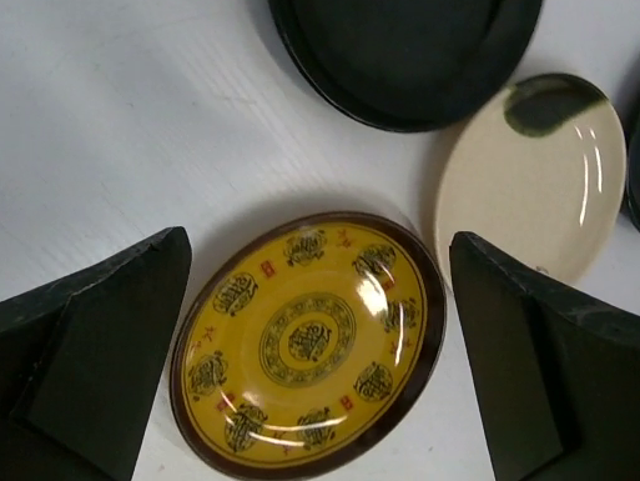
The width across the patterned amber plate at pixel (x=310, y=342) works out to 14.9 cm.
